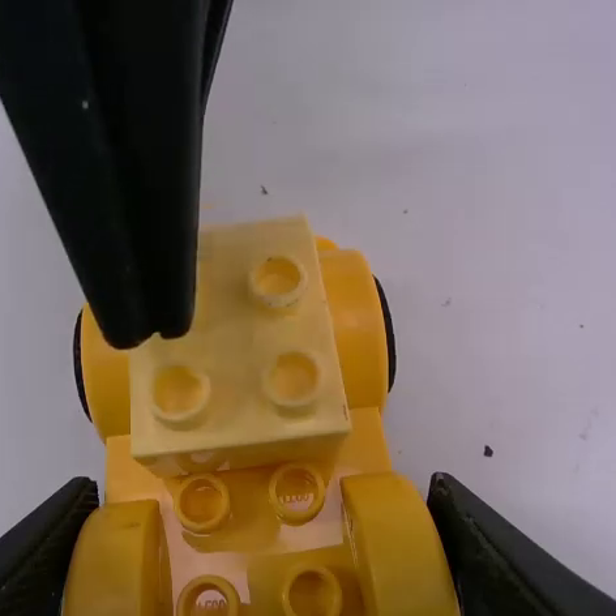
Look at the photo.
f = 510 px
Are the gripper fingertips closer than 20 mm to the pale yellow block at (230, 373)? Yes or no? No.
